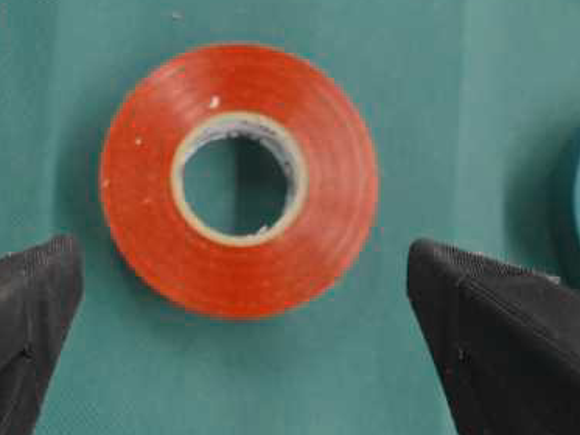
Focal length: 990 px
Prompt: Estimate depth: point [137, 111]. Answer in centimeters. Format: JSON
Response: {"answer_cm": 26.2}

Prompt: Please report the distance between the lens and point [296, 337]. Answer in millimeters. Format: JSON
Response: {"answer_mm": 277}

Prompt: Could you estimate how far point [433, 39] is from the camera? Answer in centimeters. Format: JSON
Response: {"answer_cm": 29.9}

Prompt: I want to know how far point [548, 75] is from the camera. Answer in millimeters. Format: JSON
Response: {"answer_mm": 303}

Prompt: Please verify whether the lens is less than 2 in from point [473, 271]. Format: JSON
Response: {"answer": false}

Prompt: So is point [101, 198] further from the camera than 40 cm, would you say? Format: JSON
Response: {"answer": false}

